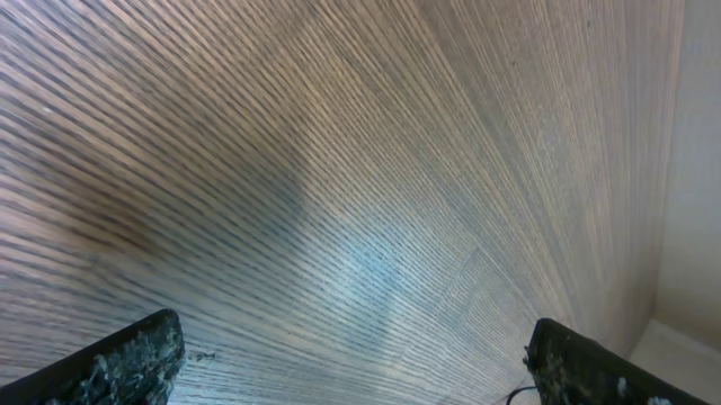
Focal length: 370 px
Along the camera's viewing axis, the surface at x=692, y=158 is 427 mm out.
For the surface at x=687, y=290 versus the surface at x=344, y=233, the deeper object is the surface at x=687, y=290.
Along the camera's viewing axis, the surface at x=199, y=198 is 109 mm out.
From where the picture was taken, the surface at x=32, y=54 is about 77 mm away.
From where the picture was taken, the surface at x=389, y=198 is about 160 mm away.
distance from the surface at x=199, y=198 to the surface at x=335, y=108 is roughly 54 mm
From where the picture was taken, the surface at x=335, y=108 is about 128 mm away.
